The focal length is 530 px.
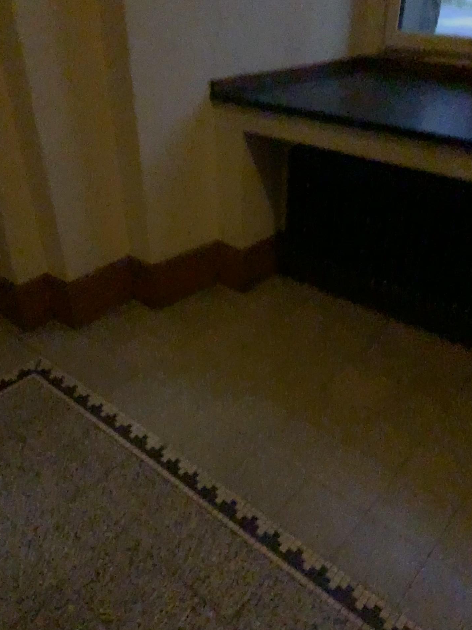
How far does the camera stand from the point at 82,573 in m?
1.44

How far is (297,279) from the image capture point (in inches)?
107

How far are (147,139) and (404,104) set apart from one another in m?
1.26

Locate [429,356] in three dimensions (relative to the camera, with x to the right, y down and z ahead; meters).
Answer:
(0.80, 0.17, 2.22)

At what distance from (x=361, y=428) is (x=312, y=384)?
28 centimetres

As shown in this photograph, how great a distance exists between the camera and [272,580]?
140 centimetres

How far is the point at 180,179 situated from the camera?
2.35 m

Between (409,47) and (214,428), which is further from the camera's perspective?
(409,47)

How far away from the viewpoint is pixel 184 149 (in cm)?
231

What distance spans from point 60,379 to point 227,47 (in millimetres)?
1532

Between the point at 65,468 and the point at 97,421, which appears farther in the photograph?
the point at 97,421

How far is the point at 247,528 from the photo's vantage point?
1.54 metres

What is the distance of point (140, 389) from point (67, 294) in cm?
62

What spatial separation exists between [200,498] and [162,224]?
4.16ft

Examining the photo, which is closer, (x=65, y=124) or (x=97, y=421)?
(x=97, y=421)

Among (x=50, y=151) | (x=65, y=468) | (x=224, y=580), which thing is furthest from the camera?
(x=50, y=151)

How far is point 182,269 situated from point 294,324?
605 mm

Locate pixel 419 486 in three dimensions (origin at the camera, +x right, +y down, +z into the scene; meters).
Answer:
(0.57, 0.53, 1.67)

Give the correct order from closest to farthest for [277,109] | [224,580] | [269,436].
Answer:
[224,580]
[269,436]
[277,109]

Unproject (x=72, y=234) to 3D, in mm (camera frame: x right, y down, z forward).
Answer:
(-696, -344, 2266)

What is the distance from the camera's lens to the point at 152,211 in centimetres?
237

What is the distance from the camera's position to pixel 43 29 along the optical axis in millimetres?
1832

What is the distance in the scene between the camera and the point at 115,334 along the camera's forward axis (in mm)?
2357
